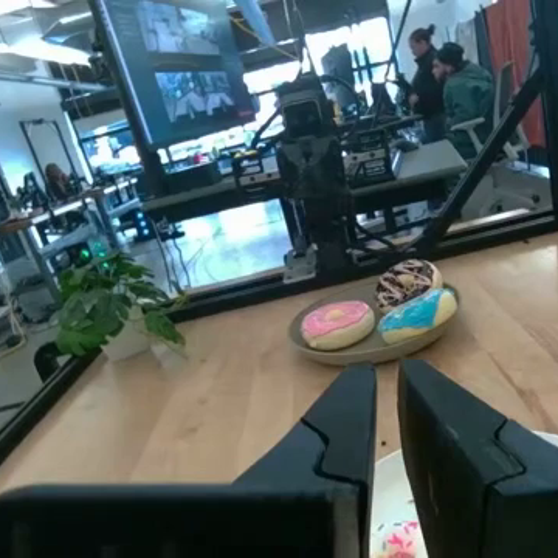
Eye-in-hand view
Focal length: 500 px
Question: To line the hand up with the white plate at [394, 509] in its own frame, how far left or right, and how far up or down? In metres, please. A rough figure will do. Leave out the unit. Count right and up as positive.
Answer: 0.03, -0.19

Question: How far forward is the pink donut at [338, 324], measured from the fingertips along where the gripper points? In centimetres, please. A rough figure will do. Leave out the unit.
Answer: 38

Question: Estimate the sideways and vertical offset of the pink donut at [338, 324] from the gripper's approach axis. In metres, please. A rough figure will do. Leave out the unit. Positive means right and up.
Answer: -0.01, -0.16

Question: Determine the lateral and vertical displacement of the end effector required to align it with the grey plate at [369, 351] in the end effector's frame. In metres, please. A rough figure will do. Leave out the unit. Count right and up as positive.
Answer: 0.02, -0.17

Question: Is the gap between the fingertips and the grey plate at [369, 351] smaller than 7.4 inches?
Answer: No.

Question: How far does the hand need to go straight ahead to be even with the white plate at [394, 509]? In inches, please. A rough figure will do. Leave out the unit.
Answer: 6

